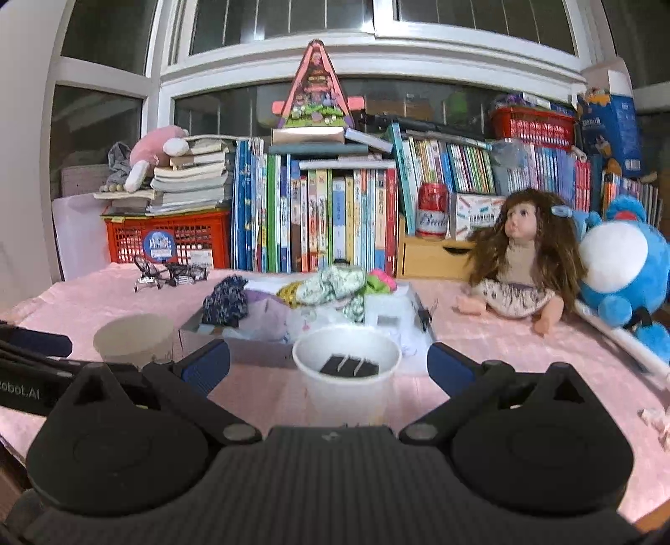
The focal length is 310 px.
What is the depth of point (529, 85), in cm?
64.1
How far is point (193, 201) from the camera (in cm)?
62.8
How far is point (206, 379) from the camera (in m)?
0.106
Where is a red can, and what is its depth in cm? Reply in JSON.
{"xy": [434, 197], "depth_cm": 59.4}
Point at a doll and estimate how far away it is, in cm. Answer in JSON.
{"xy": [529, 269], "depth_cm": 44.4}
